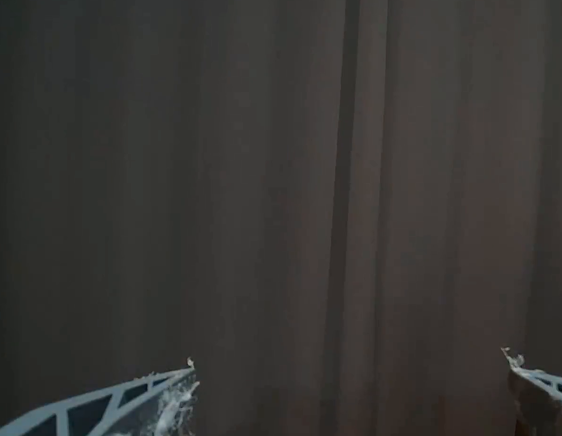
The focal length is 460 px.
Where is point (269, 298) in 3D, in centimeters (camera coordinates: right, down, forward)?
(-3.2, 17.5, 101.8)

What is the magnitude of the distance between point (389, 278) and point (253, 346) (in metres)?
0.339

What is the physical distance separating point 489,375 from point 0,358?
1.122 metres

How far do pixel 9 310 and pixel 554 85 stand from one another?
4.408ft

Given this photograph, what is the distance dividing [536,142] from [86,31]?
3.321 ft

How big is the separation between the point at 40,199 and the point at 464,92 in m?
0.954

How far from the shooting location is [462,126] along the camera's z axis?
101.0cm

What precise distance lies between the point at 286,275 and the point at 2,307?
24.58 inches

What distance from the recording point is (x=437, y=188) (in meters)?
0.995

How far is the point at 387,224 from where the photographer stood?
982 millimetres

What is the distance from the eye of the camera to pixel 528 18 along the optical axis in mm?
975

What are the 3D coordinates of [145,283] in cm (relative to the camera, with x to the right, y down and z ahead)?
(-29.0, 13.5, 100.2)

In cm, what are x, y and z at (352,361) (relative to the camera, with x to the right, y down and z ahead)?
(14.9, 31.2, 97.9)

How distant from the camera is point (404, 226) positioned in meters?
0.983

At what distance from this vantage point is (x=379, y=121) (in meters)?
0.964

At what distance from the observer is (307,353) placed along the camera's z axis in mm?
996

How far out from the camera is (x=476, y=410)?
1.008 m

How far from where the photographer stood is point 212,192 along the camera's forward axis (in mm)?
1001
